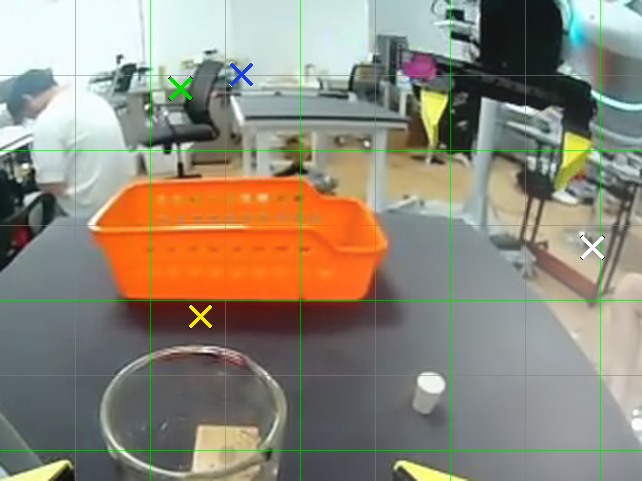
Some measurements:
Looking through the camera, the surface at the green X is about 3.78 m away.
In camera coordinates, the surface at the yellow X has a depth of 0.41 m.
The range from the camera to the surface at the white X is 2.82 m.
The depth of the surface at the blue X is 4.75 m.
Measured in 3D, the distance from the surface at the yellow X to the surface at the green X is 3.88 m.
